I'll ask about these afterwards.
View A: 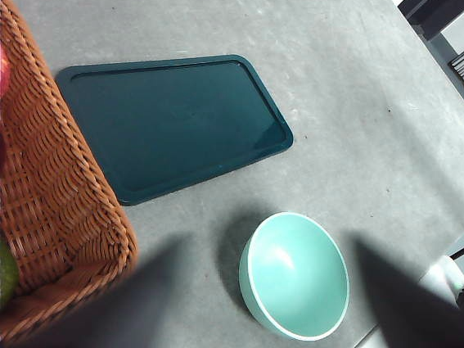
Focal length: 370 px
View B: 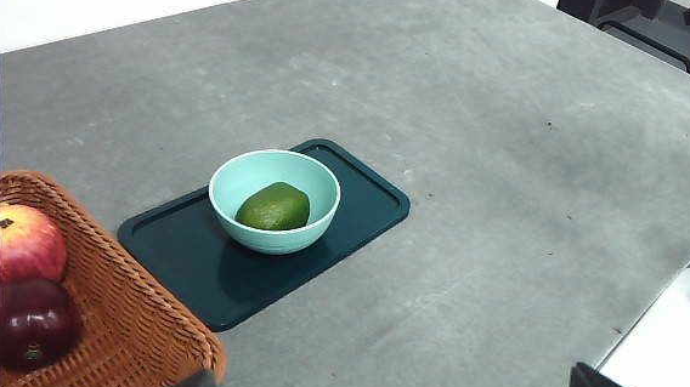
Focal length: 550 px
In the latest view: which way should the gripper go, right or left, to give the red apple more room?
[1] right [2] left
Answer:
[1]
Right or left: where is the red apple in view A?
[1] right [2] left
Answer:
[2]
